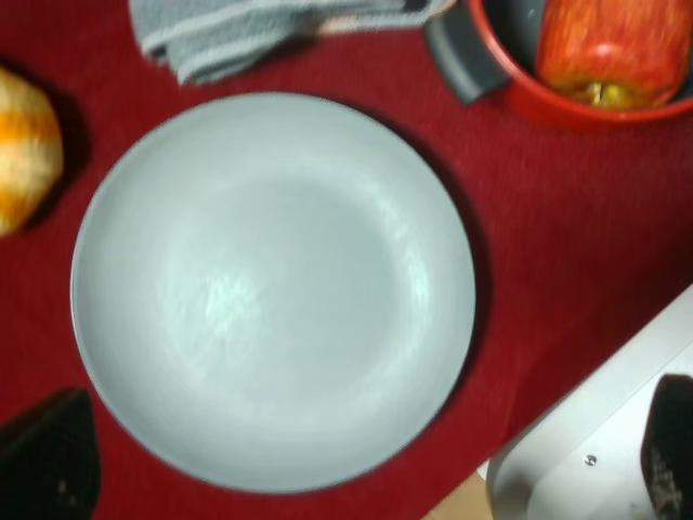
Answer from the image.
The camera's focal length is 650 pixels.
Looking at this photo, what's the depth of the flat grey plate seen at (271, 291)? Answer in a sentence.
The distance between the lens and the flat grey plate seen at (271, 291) is 37.2 centimeters.
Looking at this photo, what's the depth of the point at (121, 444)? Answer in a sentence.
The distance between the lens and the point at (121, 444) is 38.4 centimeters.
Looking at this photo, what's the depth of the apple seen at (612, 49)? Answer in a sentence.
The distance between the lens and the apple seen at (612, 49) is 29.0 centimeters.
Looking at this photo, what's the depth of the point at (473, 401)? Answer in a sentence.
The distance between the lens and the point at (473, 401) is 37.3 centimeters.
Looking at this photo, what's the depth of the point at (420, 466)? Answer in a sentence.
The distance between the lens and the point at (420, 466) is 37.5 centimeters.
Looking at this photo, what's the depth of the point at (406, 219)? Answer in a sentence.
The distance between the lens and the point at (406, 219) is 36.0 centimeters.
